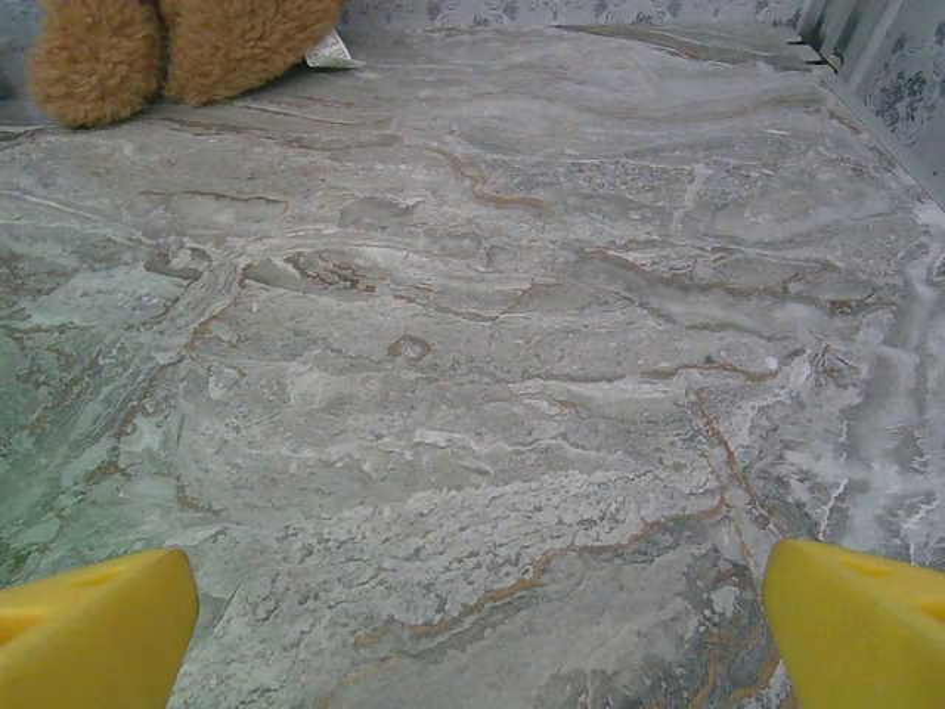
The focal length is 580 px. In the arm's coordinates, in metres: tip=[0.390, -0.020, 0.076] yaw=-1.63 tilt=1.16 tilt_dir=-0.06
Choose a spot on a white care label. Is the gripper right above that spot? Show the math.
White care label: at (330, 55)
Where the gripper would land: (479, 665)
Offset right in the image ≈ -0.078 m
Offset up in the image ≈ 0.297 m
Image right, in the arm's axes = (cos(yaw), sin(yaw)) = (cos(-1.63), sin(-1.63)) = (-0.059, -0.998)
Image up, in the arm's axes = (-sin(yaw), cos(yaw)) = (0.998, -0.059)
Move = offset right × image right + offset up × image up = -0.078 × (-0.059, -0.998) + 0.297 × (0.998, -0.059) = (0.301, 0.060) m
New position = tip + move = (0.390, -0.020) + (0.301, 0.060) = (0.691, 0.040) m
Distance to move = √(0.301² + 0.060²) = 0.307 m
Lined up (within 0.02 m)? 0.307 ≥ 0.02, so no
